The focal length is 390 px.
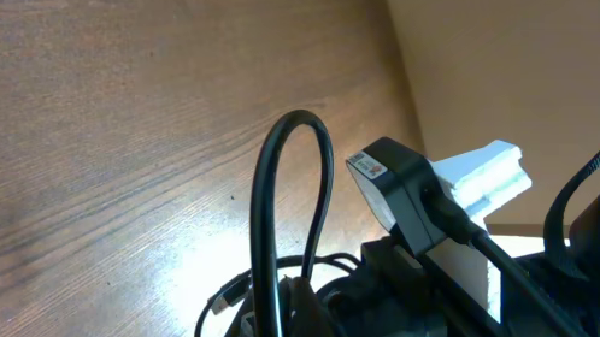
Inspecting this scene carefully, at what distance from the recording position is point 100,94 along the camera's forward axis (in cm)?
29.7

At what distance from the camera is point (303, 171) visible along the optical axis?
50.4cm

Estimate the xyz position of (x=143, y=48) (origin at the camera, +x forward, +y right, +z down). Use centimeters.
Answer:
(33.2, -13.6, -10.4)

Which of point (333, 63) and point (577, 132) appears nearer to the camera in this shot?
point (333, 63)

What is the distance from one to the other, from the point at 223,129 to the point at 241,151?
0.032 m

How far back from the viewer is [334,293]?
18.9cm

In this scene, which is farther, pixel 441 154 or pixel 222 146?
pixel 441 154

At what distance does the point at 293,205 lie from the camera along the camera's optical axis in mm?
480

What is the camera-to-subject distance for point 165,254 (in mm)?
330

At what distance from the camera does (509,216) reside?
2.854 ft

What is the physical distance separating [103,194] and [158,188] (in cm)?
4.8

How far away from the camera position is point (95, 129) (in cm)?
29.2

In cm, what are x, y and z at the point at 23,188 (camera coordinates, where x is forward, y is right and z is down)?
(25.0, -18.1, 1.3)

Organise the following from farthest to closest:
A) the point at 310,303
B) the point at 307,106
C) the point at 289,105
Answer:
the point at 307,106, the point at 289,105, the point at 310,303

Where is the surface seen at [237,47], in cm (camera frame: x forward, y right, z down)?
(42.8, -6.9, -13.4)

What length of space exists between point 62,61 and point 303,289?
0.279 meters

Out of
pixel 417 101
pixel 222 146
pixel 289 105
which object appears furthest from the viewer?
pixel 417 101

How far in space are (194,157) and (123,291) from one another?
0.130m

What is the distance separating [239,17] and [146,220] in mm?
249

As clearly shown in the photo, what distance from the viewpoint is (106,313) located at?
28.6 centimetres

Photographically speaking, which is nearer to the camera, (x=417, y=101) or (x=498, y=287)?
(x=498, y=287)

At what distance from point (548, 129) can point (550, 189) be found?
0.424 ft

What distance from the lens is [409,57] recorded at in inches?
32.82
